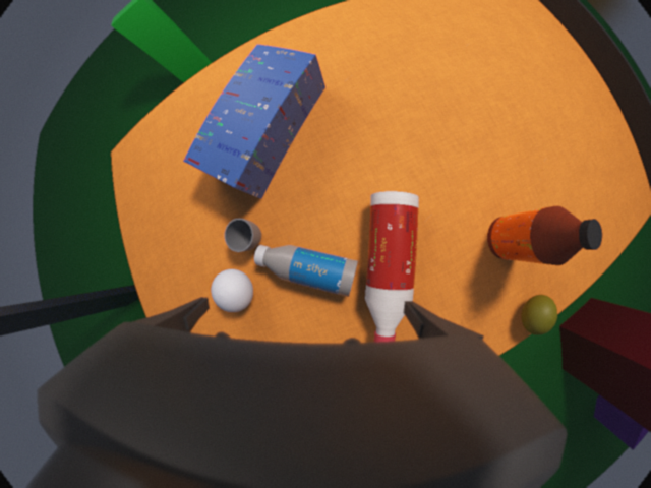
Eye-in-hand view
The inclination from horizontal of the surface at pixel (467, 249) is 0°.
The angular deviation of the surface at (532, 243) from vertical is 0°.
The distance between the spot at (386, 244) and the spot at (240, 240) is 22.5 cm.
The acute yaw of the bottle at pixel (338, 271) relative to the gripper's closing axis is 13°.
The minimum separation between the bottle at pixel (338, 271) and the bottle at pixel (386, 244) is 1.4 cm.
